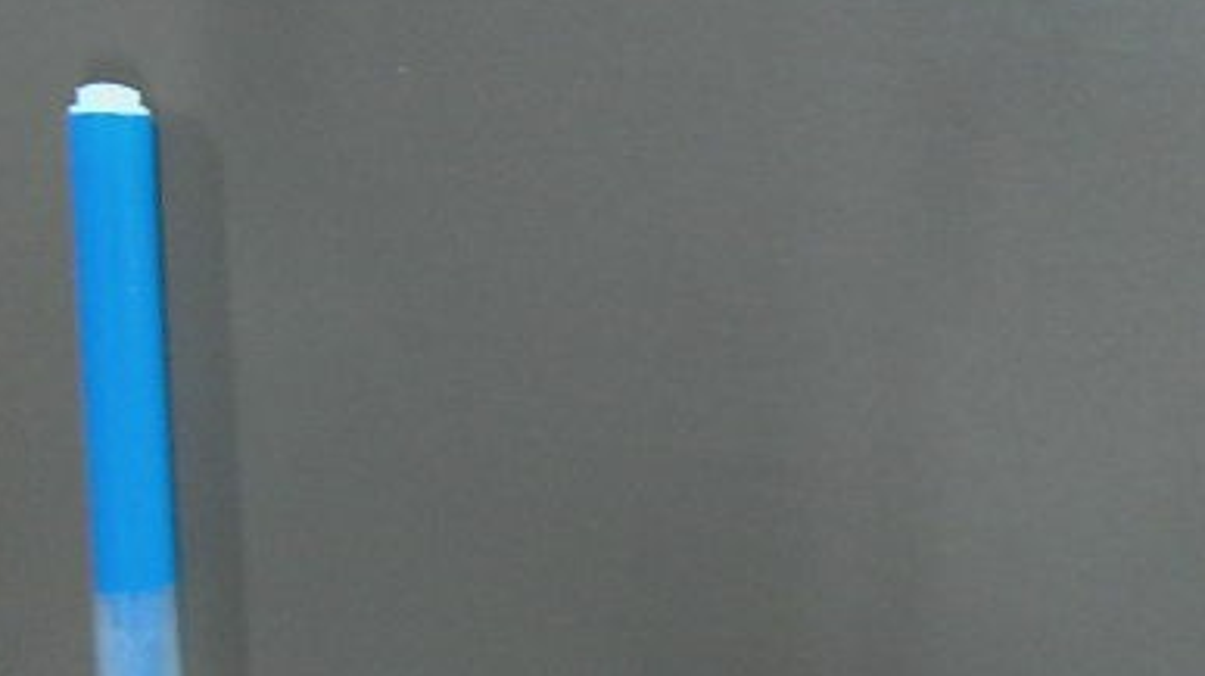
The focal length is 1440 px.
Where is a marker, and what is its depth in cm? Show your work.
Position in the image: (110, 132)
Endpoints: (87, 434), (167, 430)
Apparent size = sqrt((167 - 87)^2 + (434 - 430)^2) = 80 px
Physical size: about 1.5 cm
Depth = focal length * physical size / apparent size = 1440 * 1.5 / 80 = 27.0 cm
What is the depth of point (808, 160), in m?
0.283
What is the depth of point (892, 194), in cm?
28.1
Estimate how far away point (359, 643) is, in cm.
28.7
